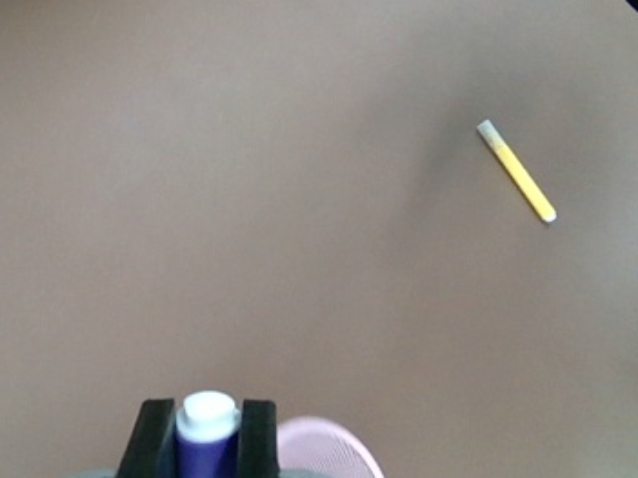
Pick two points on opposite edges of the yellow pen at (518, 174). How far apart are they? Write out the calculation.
True size ≈ 13.2 cm
Endpoints: (482, 124), (552, 221)
Size in the image = √((552 − 482)² + (221 − 124)²) = 120 px
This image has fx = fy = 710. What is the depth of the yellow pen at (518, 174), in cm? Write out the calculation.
Depth = focal length × true size ÷ size in the image = 710 × 13.2 ÷ 120 = 78.1 cm
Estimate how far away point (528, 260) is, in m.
0.721
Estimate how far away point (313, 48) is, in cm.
71.8
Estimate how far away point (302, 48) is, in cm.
70.9
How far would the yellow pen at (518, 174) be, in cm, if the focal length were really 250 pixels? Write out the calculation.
Depth = focal length × true size ÷ size in the image = 250 × 13.2 ÷ 120 = 27.5 cm
